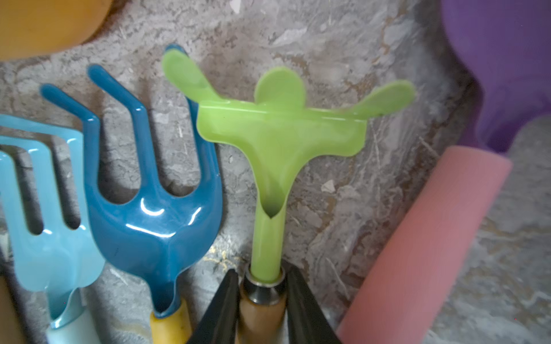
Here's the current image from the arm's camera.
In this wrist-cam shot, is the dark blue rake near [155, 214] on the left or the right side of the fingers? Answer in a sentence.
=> Horizontally, the dark blue rake near [155, 214] is offset from the gripper to the left.
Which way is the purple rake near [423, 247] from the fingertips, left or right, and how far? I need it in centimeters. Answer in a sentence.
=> Taken left-right from the claw, the purple rake near [423, 247] is located 5.8 cm to the right.
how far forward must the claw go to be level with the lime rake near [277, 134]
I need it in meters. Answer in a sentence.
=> Only counting the approach direction, the lime rake near [277, 134] is forward of the fingertip plane by 0.020 m.
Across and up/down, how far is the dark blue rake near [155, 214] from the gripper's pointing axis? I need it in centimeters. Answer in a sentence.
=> Move the gripper 5.7 cm to the left and 2.4 cm up.
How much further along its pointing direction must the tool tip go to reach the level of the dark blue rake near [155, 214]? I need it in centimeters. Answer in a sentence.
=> The remaining forward travel before the fingers are even with the dark blue rake near [155, 214] is 1.7 cm.
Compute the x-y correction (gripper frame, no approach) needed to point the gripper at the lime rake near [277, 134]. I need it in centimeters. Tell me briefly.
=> It's 0.5 cm to the right and 6.3 cm up.
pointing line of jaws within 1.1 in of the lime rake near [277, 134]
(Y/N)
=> N
